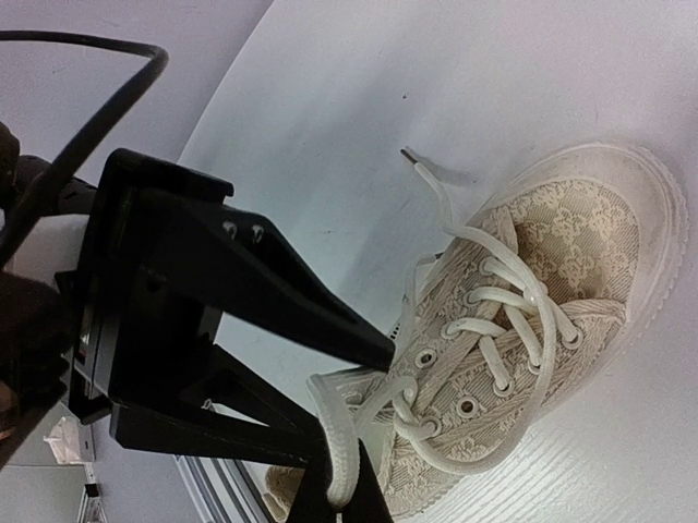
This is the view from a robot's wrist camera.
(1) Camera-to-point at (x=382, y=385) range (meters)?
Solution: 0.142
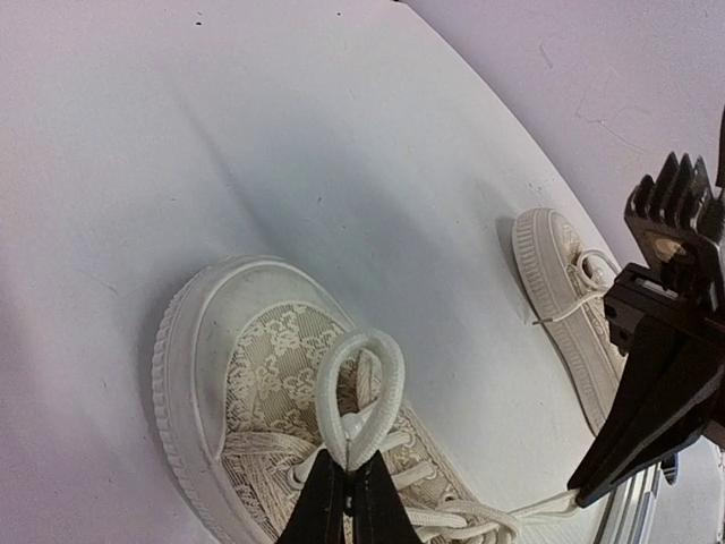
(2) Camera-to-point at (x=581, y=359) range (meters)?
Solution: 0.304
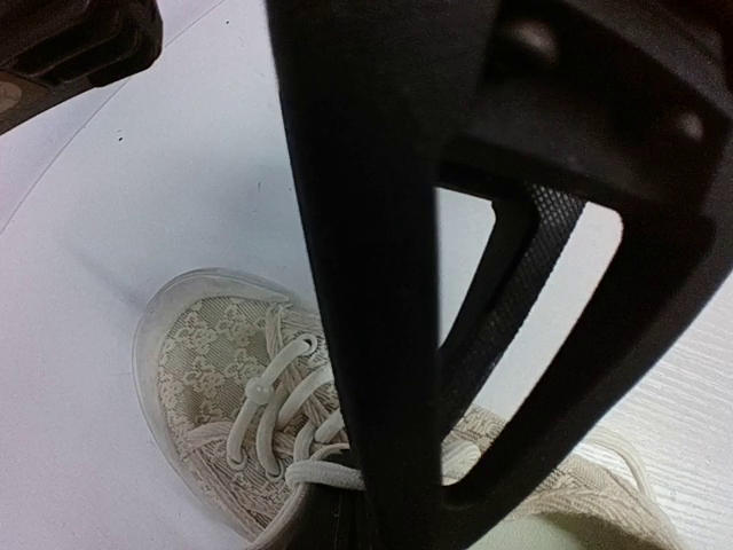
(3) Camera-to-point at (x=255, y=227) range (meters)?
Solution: 0.231
